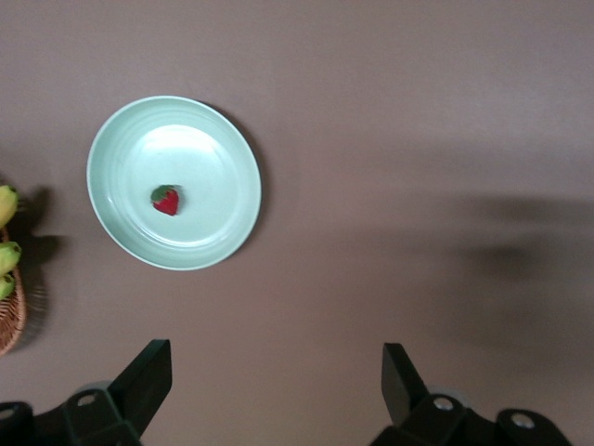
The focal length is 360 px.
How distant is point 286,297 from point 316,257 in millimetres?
67

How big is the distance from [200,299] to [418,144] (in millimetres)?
328

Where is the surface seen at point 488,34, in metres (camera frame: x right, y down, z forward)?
(0.197, -0.201, 0.372)

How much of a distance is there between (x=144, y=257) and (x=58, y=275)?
0.136 meters

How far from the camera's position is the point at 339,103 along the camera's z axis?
39.6cm

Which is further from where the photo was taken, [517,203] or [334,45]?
[517,203]

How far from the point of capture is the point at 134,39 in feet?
1.270

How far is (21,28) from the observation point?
38.8 cm

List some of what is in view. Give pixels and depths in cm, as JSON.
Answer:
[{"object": "plate", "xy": [115, 233], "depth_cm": 42.4}]

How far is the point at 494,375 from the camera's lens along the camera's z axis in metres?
0.478

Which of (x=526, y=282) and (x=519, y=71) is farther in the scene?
(x=526, y=282)

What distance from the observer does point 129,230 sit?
432mm

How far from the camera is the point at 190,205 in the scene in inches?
16.89

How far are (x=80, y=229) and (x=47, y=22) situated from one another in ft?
0.759

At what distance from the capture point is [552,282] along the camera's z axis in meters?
0.441

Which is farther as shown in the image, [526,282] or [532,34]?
[526,282]

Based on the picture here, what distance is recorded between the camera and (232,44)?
38.5 cm

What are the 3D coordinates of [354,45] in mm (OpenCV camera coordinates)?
(58, -192, 381)
